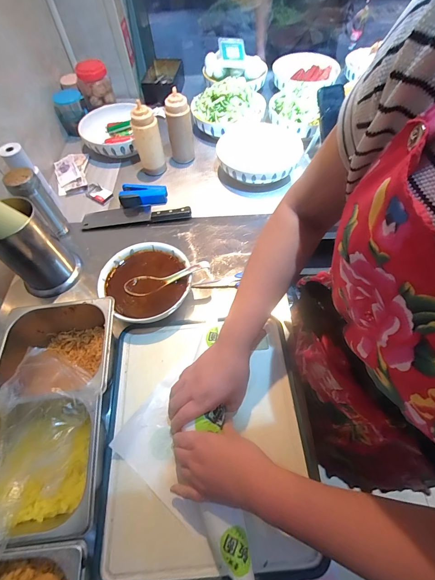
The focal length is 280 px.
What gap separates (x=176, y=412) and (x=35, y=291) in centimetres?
40.9

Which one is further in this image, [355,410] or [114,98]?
[114,98]

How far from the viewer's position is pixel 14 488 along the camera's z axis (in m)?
0.33

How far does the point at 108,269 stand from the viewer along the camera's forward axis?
556mm

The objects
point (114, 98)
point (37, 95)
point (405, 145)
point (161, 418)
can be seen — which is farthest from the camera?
point (114, 98)

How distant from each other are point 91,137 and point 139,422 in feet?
2.66

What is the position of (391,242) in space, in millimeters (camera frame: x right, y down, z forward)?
(119, -32, 191)

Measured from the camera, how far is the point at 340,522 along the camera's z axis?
26.7cm

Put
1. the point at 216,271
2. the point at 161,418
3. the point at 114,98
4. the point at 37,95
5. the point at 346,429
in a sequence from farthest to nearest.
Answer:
the point at 114,98 > the point at 37,95 > the point at 216,271 > the point at 161,418 > the point at 346,429

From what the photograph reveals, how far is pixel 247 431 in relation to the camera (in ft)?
1.42

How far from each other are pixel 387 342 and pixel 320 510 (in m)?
0.19

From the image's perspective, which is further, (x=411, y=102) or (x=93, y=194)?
(x=93, y=194)

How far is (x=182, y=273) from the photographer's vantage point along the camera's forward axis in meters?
0.53

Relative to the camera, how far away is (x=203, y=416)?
1.282ft

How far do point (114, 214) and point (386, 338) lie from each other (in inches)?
26.79

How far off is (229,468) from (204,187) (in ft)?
2.29

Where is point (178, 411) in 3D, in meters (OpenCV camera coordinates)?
(-0.056, 0.172, 0.395)

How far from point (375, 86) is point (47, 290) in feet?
2.06

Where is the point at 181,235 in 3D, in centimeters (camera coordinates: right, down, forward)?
(-8.7, -13.0, 66.9)

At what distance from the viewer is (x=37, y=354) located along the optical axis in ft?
1.27

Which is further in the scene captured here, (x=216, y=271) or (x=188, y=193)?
(x=188, y=193)

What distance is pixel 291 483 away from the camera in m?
0.30

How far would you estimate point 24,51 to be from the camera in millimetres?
649
